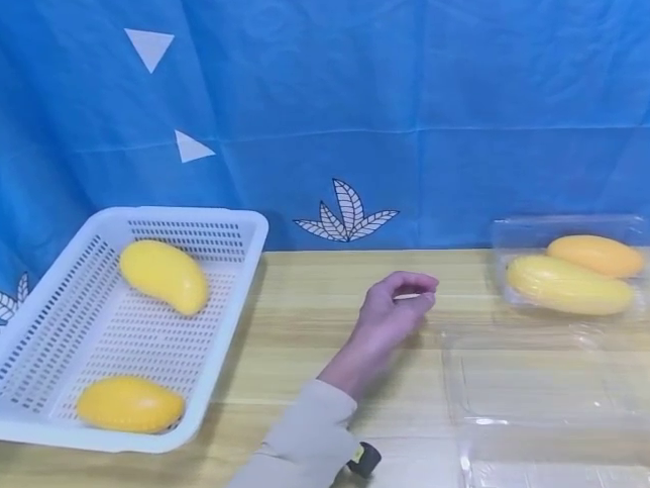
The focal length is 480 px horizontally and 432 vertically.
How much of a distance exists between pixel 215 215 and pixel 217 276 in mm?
97

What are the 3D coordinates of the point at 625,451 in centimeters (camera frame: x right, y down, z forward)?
(30.6, 23.3, 48.5)

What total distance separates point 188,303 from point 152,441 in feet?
0.788

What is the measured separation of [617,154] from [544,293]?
0.671ft

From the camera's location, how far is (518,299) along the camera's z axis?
0.582m

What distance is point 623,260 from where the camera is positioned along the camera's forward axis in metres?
0.609

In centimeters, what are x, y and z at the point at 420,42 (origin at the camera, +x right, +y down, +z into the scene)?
(9.9, -23.1, 48.3)

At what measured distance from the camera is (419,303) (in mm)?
506

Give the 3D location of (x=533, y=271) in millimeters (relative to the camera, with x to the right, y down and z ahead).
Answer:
(260, 38, 589)

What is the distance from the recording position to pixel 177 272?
0.674 metres

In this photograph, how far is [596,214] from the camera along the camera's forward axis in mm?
631

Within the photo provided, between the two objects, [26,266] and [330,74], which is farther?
[26,266]

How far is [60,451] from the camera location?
549 mm

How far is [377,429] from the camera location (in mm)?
523

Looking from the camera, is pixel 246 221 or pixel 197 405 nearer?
pixel 197 405

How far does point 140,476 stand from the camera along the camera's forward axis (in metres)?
0.517

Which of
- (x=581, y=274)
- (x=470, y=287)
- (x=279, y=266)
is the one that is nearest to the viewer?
(x=581, y=274)

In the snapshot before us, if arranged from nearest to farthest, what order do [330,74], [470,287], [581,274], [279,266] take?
[330,74]
[581,274]
[470,287]
[279,266]

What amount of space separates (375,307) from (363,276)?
226 mm

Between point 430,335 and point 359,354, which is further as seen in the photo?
point 430,335

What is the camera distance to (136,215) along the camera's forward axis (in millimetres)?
702

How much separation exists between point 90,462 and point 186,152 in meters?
0.414

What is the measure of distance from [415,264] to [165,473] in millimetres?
435
